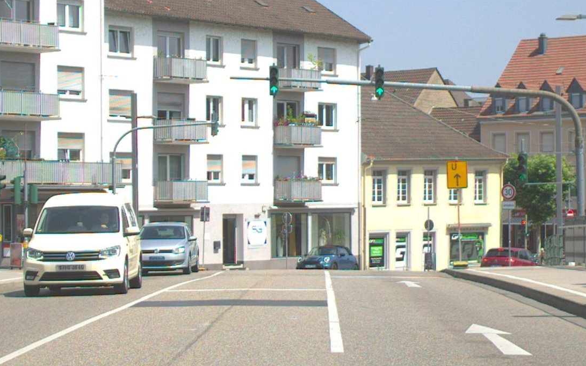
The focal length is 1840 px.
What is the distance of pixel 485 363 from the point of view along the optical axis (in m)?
16.2

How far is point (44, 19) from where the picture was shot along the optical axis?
76.4 meters

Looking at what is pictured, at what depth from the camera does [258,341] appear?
18.5 m

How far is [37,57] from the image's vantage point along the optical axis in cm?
7596

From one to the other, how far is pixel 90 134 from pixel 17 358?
62.5 metres

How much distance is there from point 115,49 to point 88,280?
49068mm

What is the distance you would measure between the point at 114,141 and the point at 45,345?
6203cm

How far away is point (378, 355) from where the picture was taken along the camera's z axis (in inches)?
657

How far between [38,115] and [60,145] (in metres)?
1.87

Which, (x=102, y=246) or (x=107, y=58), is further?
(x=107, y=58)

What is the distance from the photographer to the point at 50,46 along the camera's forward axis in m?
75.2

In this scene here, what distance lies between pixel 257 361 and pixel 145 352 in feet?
4.94

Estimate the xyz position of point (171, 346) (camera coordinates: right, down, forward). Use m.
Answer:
(-1.17, 1.56, 17.64)

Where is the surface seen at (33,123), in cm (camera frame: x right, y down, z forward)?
(-1069, -245, 7564)

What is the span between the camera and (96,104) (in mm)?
78740

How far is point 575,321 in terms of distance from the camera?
74.4ft

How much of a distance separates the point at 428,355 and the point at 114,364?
299 cm

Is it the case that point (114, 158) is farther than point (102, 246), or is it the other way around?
point (114, 158)

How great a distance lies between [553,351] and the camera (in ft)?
57.5

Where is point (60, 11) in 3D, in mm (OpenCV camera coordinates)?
(-9721, -7155, 76993)
